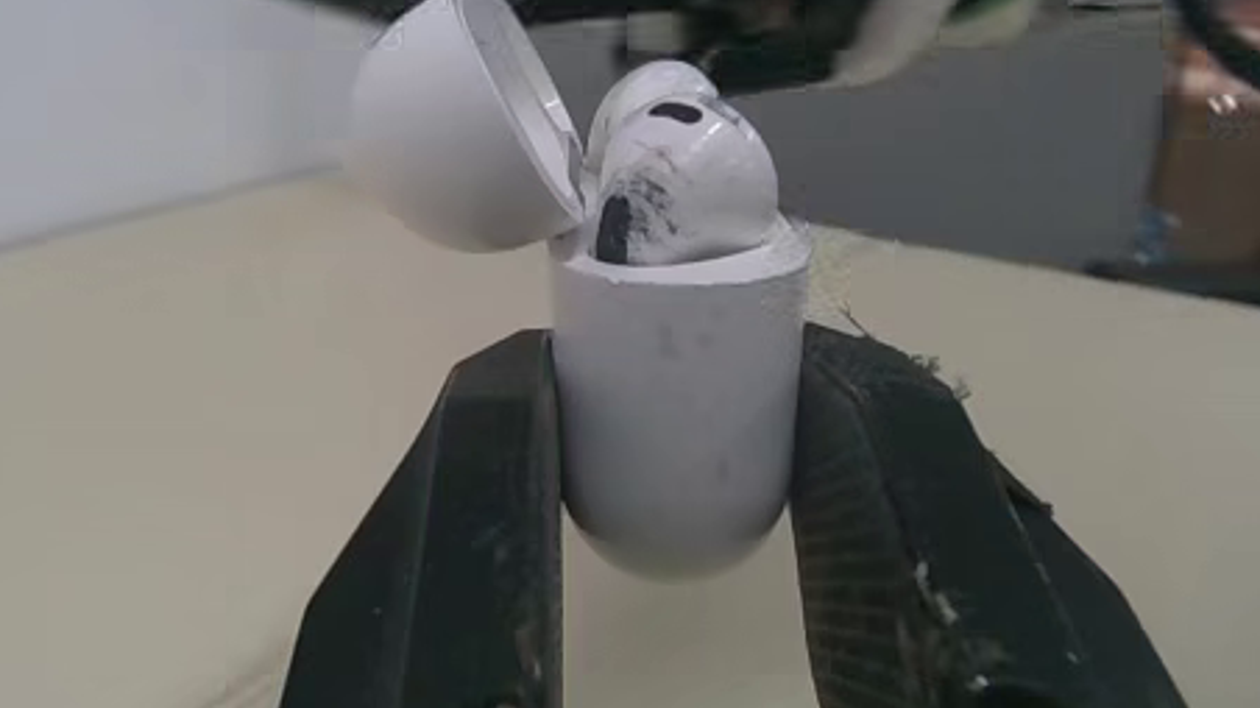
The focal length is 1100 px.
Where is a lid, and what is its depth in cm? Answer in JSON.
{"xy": [450, 126], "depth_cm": 8.3}
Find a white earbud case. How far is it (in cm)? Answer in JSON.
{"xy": [670, 413], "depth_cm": 8.2}
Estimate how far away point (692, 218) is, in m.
0.082
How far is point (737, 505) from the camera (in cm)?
8.5
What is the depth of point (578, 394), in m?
0.086
